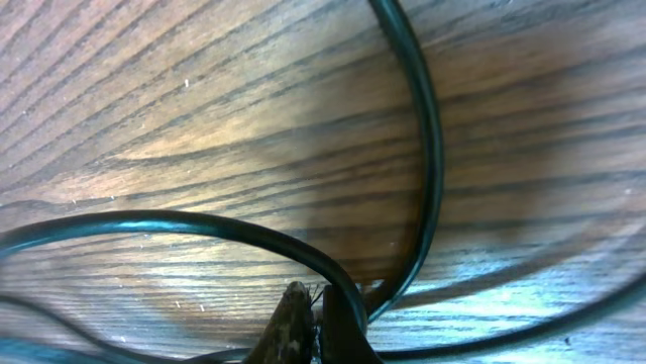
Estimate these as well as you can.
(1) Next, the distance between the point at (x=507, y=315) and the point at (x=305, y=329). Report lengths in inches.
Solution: 2 inches
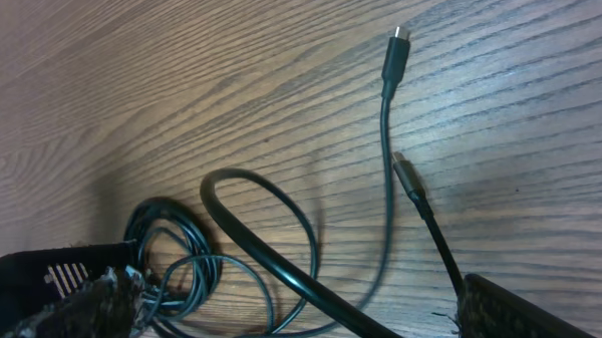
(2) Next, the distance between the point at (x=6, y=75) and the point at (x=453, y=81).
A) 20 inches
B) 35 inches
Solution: A
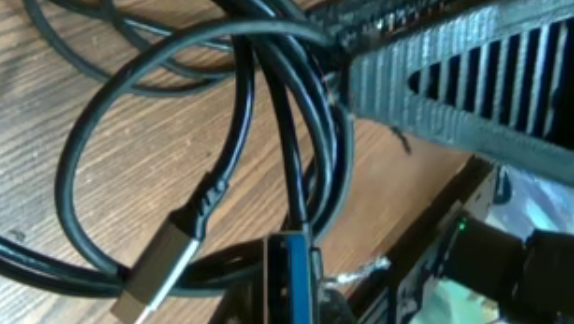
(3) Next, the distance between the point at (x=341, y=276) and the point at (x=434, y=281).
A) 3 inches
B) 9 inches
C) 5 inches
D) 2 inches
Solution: C
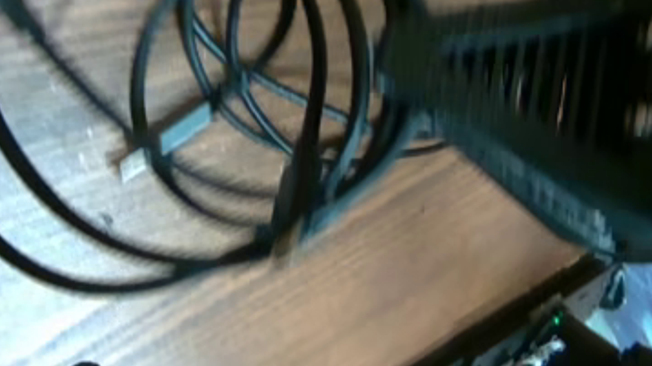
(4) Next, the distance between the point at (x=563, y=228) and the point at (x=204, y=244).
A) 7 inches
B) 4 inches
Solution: A
